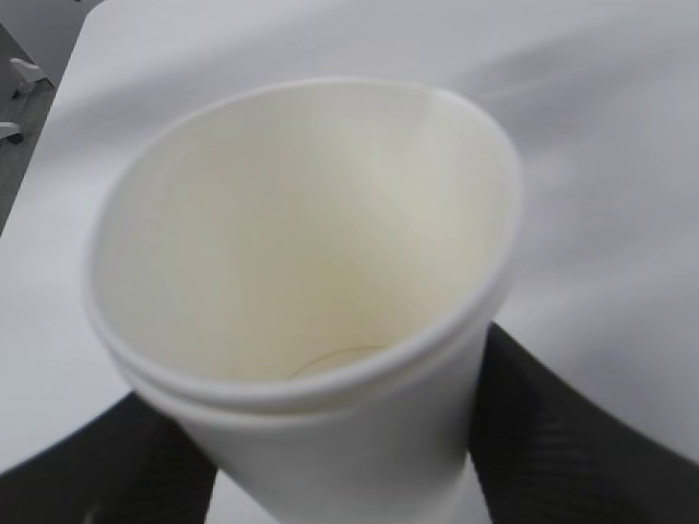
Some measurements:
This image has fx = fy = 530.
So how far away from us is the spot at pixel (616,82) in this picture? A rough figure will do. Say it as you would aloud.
Twenty-nine centimetres

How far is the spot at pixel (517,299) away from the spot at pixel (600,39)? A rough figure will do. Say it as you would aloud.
Nineteen centimetres

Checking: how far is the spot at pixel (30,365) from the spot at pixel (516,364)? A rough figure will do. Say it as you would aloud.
Twenty-seven centimetres

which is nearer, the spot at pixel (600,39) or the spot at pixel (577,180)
The spot at pixel (577,180)

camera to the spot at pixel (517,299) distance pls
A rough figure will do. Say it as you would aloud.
Twenty-two centimetres

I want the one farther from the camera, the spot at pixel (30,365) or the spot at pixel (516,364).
The spot at pixel (30,365)

